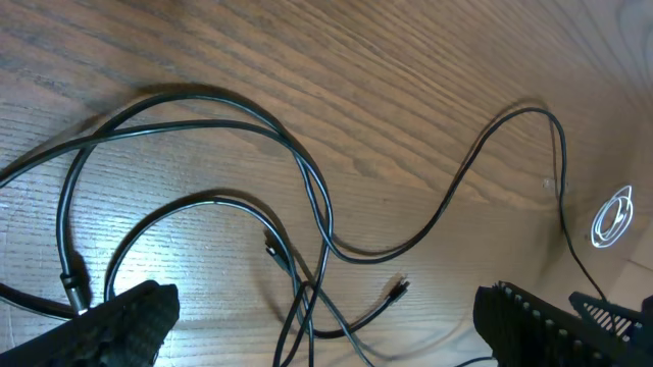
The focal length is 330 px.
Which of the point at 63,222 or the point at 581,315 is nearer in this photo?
the point at 63,222

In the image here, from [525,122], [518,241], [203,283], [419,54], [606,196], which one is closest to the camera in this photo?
[203,283]

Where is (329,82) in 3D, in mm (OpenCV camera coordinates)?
(0, -71, 231)

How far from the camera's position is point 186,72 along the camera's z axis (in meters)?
0.185

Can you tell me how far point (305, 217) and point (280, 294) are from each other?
0.231 ft

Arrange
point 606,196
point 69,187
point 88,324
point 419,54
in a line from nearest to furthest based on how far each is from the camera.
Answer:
point 88,324 → point 69,187 → point 419,54 → point 606,196

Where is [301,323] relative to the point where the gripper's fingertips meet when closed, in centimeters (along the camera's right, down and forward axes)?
(-2.4, 9.2, 20.3)

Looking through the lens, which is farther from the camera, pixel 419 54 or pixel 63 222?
pixel 419 54

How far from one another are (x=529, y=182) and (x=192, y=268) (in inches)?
15.70

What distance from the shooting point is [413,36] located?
253 millimetres

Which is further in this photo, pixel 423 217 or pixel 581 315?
pixel 581 315

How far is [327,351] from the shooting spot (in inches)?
13.06

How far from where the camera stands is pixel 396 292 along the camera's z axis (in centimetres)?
35.3

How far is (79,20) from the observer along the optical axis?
156 mm

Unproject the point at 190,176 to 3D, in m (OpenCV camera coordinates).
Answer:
(-0.087, -0.004, 0.207)

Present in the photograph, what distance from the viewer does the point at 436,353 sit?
1.474 ft

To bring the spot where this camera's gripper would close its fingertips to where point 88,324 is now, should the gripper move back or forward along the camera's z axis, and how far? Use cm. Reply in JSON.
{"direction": "back", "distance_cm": 2.8}

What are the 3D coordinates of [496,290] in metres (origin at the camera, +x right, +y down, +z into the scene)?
(0.048, 0.030, 0.094)

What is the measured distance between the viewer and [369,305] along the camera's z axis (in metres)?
0.340

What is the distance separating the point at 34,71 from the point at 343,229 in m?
0.221

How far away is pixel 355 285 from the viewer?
31.9cm

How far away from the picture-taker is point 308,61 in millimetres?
219

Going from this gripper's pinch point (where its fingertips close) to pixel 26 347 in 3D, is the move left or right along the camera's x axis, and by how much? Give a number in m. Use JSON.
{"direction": "left", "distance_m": 0.053}

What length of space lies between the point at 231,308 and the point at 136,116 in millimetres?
156

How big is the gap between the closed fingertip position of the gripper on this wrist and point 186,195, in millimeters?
147

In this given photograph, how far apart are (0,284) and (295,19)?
22.2cm

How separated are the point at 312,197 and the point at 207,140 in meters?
0.089
